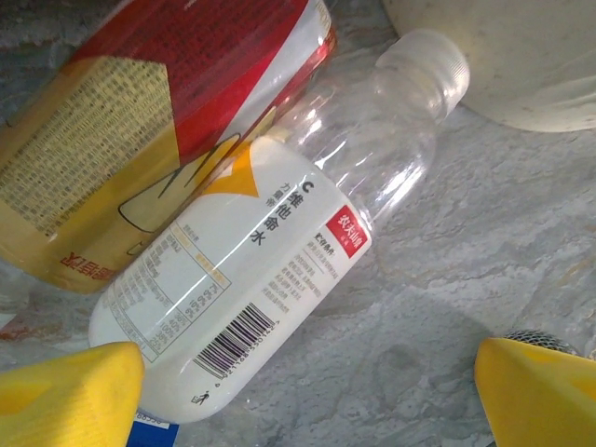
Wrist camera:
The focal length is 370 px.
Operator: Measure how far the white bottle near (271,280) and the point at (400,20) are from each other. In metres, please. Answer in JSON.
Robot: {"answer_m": 0.154}
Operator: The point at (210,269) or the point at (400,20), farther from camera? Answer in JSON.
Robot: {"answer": "point at (400,20)"}
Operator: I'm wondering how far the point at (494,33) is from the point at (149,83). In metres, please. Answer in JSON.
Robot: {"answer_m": 0.138}
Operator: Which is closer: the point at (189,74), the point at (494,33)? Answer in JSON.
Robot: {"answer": "point at (189,74)"}
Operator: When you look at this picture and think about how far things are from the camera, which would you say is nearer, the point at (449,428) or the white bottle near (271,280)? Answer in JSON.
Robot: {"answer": "white bottle near (271,280)"}
